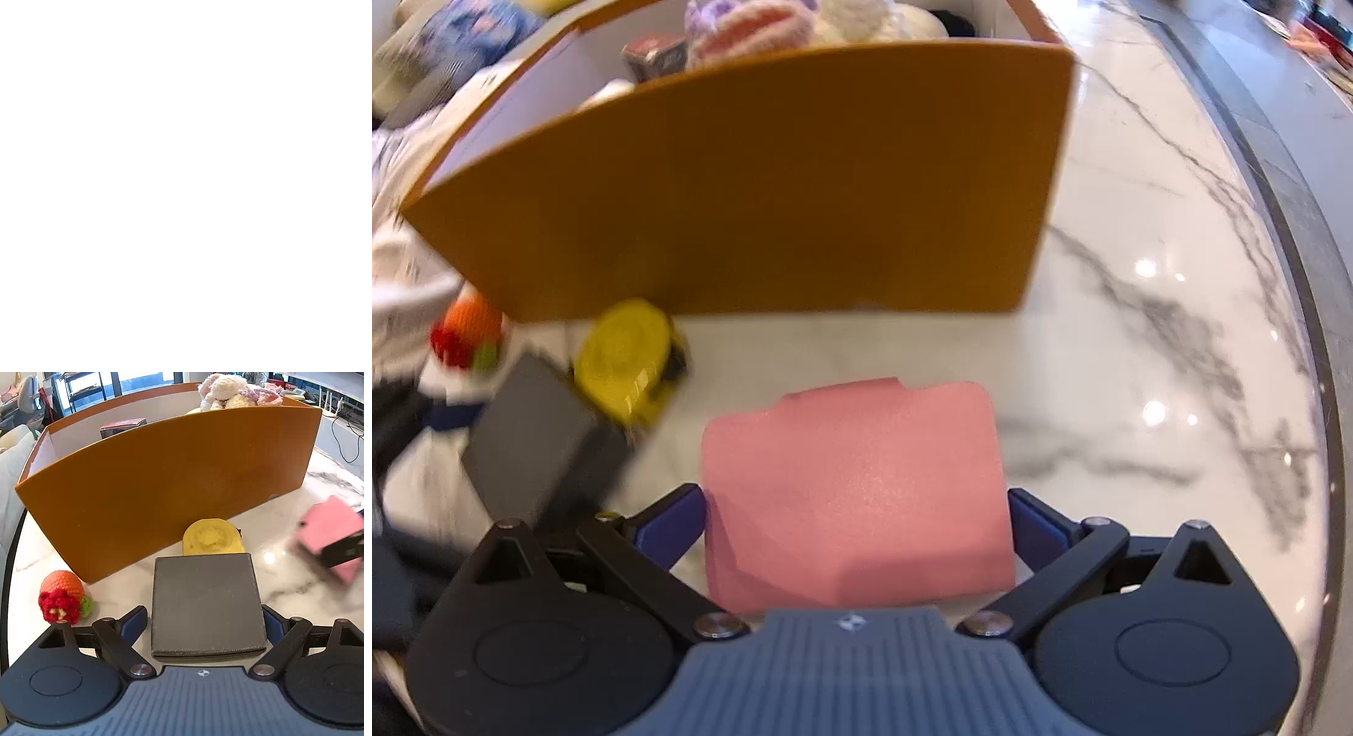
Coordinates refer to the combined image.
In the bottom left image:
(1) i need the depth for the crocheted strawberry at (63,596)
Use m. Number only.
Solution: 0.122
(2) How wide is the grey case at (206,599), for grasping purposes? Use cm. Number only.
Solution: 6.5
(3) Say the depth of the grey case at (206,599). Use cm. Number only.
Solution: 12.2
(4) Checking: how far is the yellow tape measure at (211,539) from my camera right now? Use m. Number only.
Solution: 0.171
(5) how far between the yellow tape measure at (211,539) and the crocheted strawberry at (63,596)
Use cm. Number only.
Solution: 12.4
